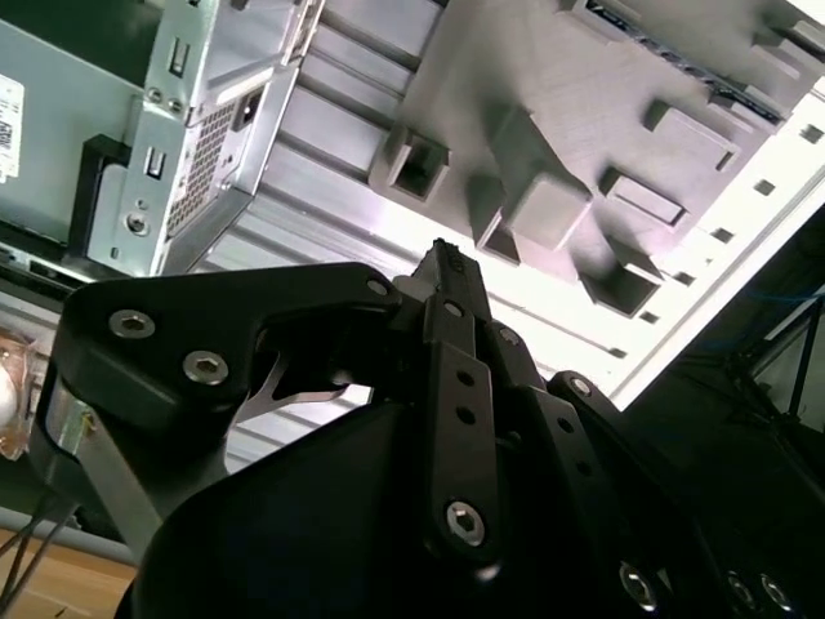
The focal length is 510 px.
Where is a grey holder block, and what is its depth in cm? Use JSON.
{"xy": [623, 290], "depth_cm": 36.7}
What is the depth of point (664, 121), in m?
0.308
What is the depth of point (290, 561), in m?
0.059
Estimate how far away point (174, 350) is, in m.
0.077
